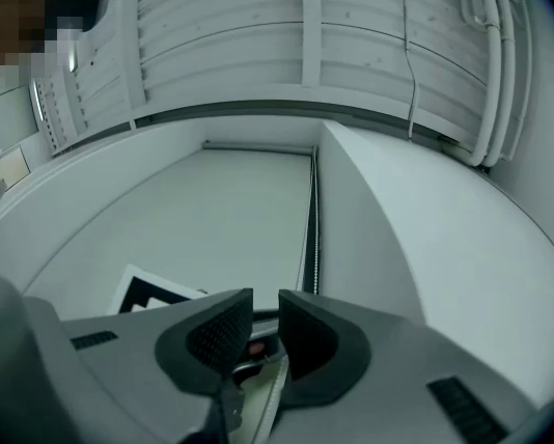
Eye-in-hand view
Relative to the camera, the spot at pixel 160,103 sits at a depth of 89.7 cm.
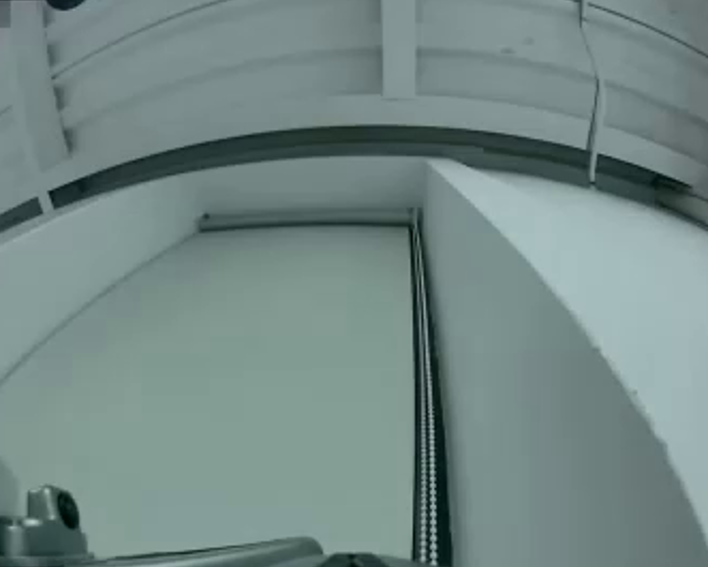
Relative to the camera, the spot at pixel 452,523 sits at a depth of 25.0 cm.
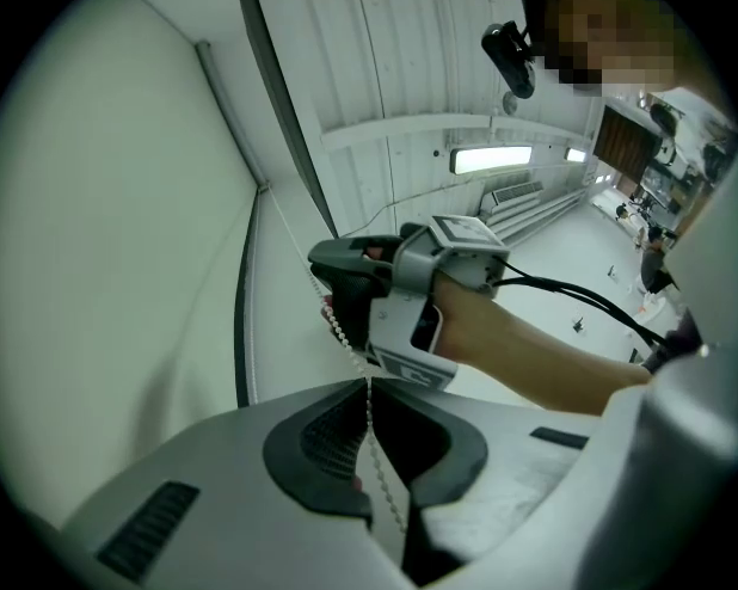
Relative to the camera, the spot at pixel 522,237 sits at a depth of 221.4 cm.
